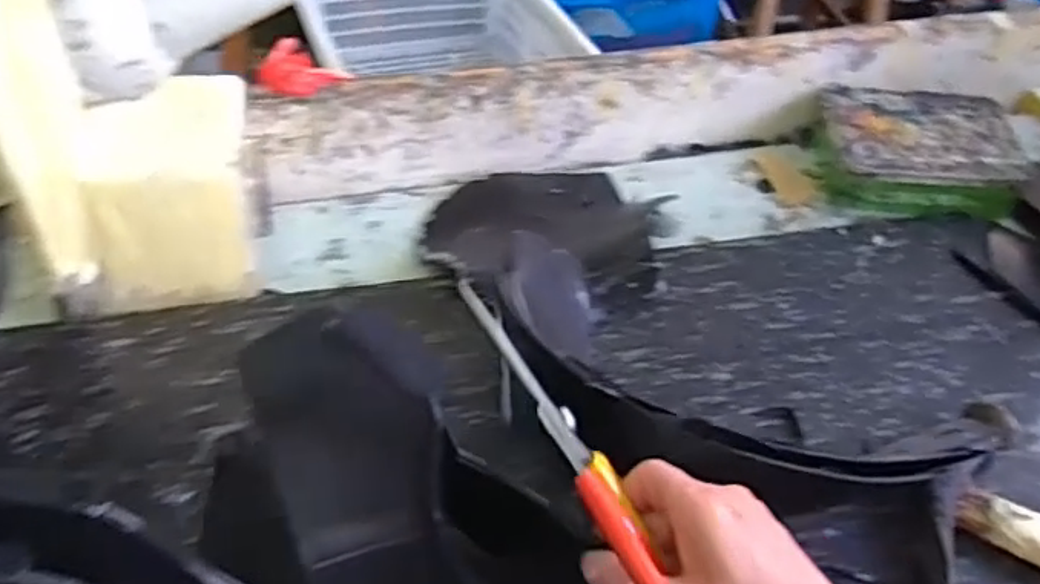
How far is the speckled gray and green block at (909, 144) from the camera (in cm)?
71.0
